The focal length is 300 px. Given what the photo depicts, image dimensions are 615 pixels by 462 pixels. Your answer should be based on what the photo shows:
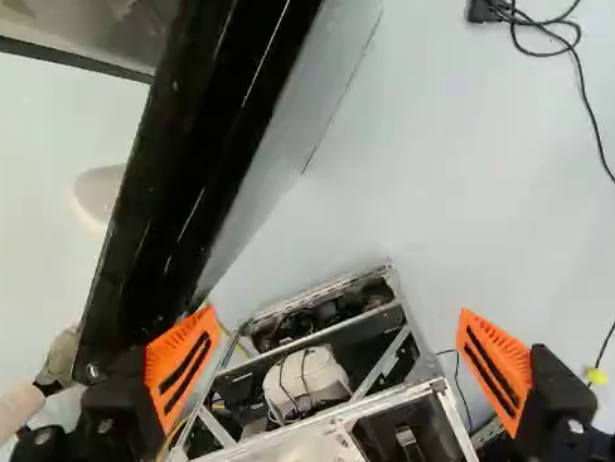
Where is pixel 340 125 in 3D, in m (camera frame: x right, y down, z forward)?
(0.096, -0.295, 0.864)

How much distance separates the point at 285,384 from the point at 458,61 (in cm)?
90.6

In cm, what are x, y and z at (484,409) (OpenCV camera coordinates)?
(74.0, 74.9, 114.9)

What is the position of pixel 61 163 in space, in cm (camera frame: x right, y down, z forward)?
(-71.0, -19.2, 94.7)

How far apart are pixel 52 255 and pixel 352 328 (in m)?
1.005

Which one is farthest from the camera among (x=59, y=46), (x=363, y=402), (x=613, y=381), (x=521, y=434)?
(x=613, y=381)

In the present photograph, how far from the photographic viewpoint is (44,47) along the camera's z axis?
1.081 feet

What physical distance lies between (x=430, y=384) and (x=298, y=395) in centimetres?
28.0

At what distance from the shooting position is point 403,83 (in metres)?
0.822

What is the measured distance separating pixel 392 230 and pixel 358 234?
0.109 metres

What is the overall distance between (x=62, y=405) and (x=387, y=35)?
65.49 inches

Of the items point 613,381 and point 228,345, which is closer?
point 228,345

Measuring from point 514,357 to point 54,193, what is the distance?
1215mm

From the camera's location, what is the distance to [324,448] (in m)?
0.482

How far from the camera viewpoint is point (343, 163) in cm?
89.2

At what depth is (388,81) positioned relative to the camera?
0.823 metres

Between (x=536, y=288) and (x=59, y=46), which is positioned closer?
(x=59, y=46)

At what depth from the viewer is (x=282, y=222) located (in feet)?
3.137

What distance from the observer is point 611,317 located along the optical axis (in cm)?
97.6

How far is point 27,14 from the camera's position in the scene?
0.304 metres

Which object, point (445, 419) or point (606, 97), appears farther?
point (606, 97)

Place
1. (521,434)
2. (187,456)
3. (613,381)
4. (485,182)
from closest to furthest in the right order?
(521,434) → (187,456) → (485,182) → (613,381)

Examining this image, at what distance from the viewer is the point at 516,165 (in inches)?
33.80
